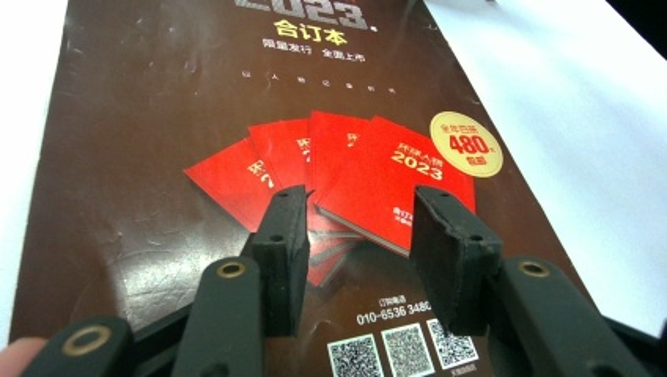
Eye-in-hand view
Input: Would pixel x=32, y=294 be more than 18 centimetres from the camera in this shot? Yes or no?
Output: No.
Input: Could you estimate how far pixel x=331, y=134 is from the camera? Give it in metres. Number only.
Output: 0.152
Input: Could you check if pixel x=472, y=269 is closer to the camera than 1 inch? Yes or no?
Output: No.
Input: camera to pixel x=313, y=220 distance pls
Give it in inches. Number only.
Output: 5.0
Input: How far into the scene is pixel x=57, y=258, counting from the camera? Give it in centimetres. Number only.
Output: 9.3
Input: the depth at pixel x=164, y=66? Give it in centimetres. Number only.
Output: 13.9
